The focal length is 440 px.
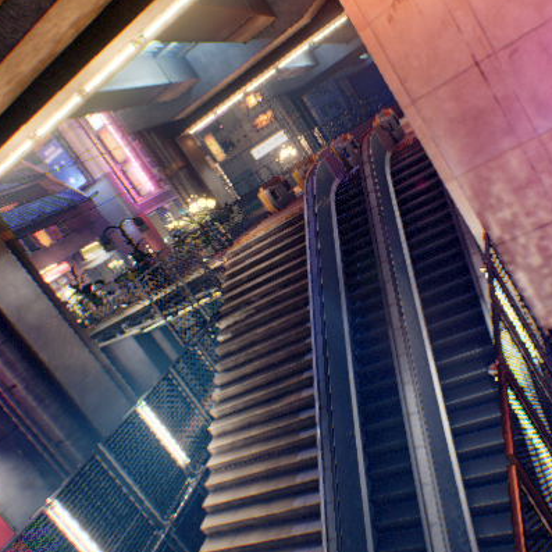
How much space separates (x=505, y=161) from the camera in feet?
22.8

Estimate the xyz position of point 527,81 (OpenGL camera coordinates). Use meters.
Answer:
(3.98, 3.07, -6.24)

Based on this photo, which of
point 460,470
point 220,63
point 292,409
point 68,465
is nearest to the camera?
point 460,470

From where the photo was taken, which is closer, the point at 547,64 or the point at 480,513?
the point at 547,64

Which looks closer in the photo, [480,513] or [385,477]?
[480,513]

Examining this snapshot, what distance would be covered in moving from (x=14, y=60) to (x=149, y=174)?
114 ft

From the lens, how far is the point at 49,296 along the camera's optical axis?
61.5 ft

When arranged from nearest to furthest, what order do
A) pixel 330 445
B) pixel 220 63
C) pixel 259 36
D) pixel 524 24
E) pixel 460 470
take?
pixel 524 24
pixel 460 470
pixel 330 445
pixel 259 36
pixel 220 63

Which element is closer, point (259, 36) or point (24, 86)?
point (24, 86)

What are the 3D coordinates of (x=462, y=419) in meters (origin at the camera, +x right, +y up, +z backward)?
(3.62, -2.71, -8.58)

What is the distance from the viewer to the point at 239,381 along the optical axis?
1270 cm

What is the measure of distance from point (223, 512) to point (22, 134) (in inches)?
450

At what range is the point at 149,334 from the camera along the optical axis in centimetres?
2370

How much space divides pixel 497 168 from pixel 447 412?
4906 mm

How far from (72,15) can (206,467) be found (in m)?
11.2

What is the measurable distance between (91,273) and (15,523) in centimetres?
2440

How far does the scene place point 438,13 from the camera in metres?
6.29

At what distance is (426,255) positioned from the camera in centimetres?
1073

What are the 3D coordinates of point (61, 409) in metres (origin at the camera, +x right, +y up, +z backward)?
(-7.39, -4.54, -17.74)

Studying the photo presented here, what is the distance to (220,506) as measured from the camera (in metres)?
11.6

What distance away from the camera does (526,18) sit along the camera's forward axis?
5862 millimetres

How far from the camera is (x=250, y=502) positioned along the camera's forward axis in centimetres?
1104

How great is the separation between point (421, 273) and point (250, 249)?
20.3ft
